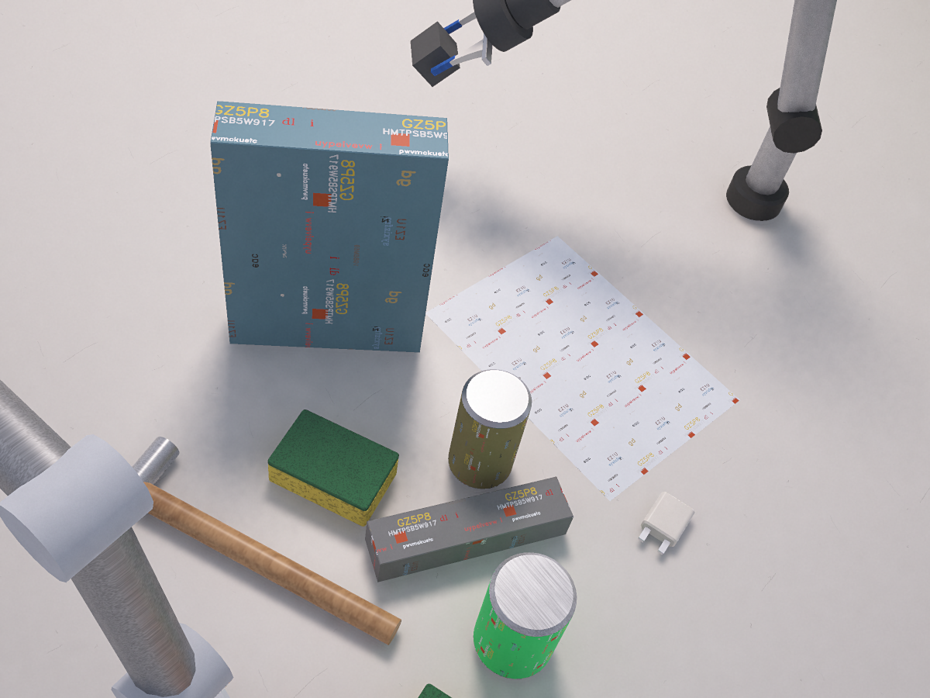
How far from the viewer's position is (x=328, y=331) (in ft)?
3.547

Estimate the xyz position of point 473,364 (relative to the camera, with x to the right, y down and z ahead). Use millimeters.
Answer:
(9, 17, 1117)

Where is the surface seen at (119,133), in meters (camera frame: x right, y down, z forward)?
(-0.426, -0.265, 1.261)

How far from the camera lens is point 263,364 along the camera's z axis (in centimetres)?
108.3

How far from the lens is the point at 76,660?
876 millimetres

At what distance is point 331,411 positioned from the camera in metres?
1.058

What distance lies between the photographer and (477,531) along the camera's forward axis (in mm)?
954

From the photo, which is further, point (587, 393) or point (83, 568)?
point (587, 393)

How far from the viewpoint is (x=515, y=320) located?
1161mm

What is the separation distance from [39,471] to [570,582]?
0.444 metres

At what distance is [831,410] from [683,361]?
171 millimetres

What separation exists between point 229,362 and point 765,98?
0.866 meters

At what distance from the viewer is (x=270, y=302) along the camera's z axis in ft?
3.408

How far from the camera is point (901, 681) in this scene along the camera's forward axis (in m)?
0.959

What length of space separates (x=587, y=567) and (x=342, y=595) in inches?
9.45

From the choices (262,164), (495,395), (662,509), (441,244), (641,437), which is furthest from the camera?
(441,244)

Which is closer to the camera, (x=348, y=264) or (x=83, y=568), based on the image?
(x=83, y=568)

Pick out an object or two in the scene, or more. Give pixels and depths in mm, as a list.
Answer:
- sponge [333, 467]: 976 mm
- hammer [257, 551]: 929 mm
